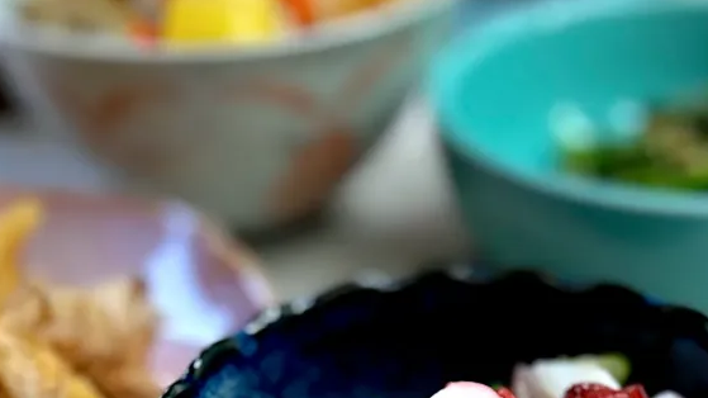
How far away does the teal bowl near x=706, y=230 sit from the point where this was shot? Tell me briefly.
Maybe 40.8 cm.
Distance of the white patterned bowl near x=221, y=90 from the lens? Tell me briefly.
Close to 44.4 cm.
